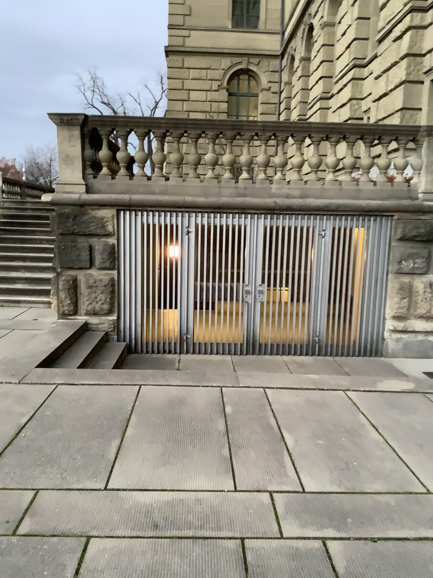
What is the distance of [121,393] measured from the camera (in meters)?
4.19

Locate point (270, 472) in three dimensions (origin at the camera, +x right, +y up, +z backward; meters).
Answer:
(0.34, -1.16, -2.95)

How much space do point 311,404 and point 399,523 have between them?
1598mm

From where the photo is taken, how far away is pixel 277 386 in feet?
14.7

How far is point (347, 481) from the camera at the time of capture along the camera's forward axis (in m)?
2.88

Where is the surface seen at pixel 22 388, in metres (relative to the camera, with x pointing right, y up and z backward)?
(-1.68, -0.92, -4.18)

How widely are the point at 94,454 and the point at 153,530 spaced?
86cm

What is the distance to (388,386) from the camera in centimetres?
452

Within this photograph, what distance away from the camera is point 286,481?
9.37 feet

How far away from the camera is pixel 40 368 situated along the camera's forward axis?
15.4ft

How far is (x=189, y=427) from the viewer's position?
140 inches

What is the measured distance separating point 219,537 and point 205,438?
106 centimetres

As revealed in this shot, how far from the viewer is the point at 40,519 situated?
7.94 feet

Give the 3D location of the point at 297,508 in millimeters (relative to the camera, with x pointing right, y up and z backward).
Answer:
(443, -1216, -2590)

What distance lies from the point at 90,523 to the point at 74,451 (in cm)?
76

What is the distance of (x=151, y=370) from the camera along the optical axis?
193 inches
